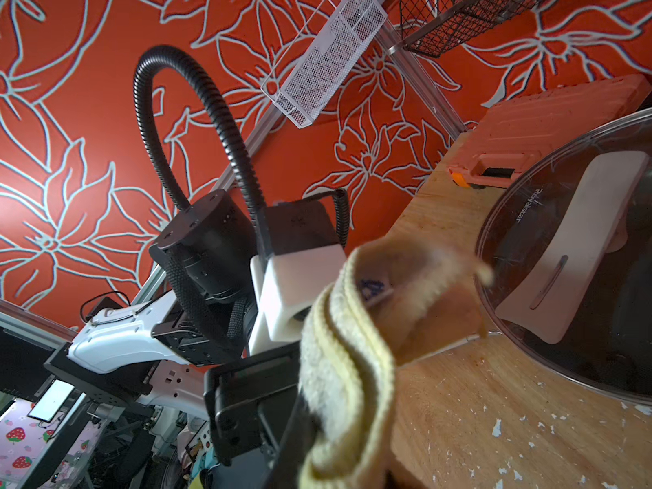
| sensor-to-pixel (489, 144) distance | 550 millimetres |
| pixel (41, 42) distance to camera | 532 millimetres |
| range to pixel (318, 128) | 707 millimetres |
| pixel (10, 278) z distance from camera | 626 millimetres |
| camera range to pixel (504, 111) | 569 millimetres |
| pixel (613, 83) distance from viewpoint | 408 millimetres |
| range to pixel (600, 85) | 422 millimetres |
